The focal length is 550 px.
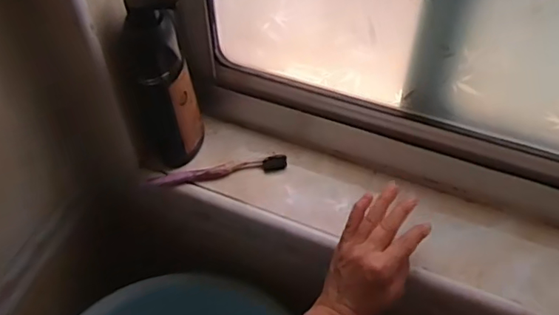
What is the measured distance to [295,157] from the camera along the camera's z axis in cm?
67.9

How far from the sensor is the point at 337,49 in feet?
1.979

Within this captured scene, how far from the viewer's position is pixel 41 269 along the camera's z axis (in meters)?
0.688

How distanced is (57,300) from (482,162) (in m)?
0.562

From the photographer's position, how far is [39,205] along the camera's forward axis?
2.174 ft

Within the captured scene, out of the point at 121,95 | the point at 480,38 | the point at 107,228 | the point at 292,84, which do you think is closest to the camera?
the point at 480,38

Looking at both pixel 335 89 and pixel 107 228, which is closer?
pixel 335 89

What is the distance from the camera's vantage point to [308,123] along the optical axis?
2.343ft

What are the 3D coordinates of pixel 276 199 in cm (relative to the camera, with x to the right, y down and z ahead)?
(-0.4, 5.0, 65.7)

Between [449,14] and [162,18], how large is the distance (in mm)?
279

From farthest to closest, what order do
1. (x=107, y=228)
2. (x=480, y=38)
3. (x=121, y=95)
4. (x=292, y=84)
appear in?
(x=107, y=228) > (x=292, y=84) > (x=121, y=95) > (x=480, y=38)

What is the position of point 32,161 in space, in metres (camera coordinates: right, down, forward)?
(-0.289, 0.005, 0.638)

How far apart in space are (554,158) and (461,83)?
0.134 m

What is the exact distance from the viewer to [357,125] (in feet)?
2.137

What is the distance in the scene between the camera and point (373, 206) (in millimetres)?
581

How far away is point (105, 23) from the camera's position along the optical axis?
0.528 meters

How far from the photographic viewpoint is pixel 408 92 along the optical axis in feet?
1.984

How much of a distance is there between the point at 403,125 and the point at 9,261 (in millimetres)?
482

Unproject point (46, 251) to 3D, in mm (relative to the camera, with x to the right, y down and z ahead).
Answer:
(-294, 118, 689)

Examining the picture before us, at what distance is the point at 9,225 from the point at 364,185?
42.2 cm

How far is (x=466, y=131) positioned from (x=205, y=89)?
12.56 inches

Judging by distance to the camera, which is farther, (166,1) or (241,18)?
(241,18)
